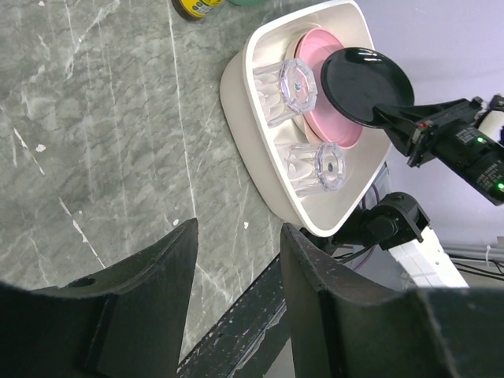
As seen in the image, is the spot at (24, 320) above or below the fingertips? below
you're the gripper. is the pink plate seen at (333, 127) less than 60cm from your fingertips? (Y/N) Y
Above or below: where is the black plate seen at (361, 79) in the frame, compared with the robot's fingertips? above
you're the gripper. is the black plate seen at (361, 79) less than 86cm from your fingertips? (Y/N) Y
